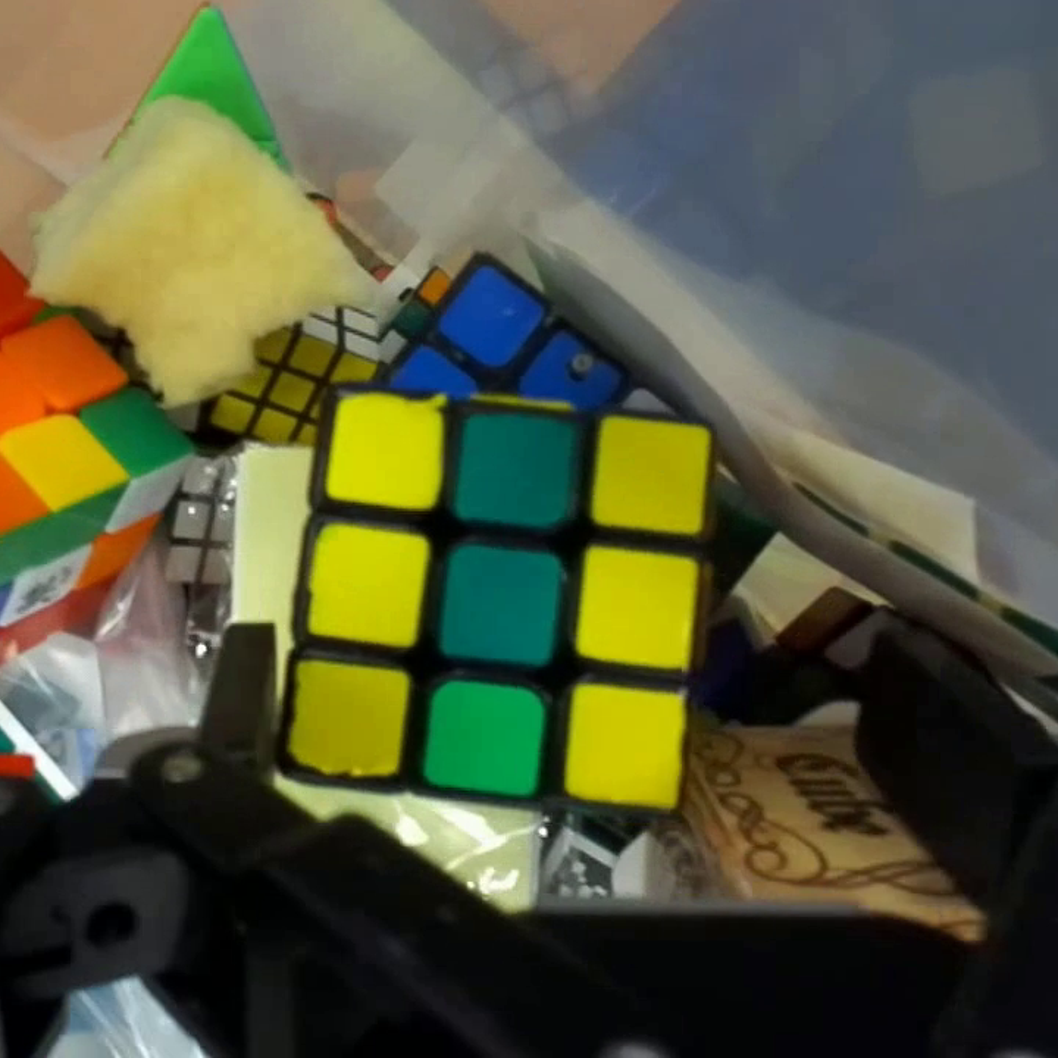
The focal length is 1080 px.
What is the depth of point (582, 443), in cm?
14.4
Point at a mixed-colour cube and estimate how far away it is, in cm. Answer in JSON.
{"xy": [503, 575], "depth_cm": 14.4}
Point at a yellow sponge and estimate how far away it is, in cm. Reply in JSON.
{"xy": [190, 244], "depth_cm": 18.2}
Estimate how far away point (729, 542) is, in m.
0.22
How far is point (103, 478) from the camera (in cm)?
19.1
